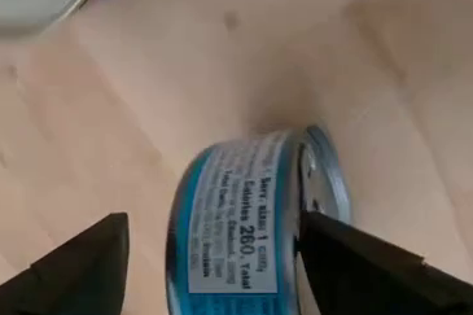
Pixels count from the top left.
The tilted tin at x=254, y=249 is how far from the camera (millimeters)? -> Around 90 mm.
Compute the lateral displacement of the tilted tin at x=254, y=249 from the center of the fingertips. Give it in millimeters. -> 5 mm to the right, roughly.
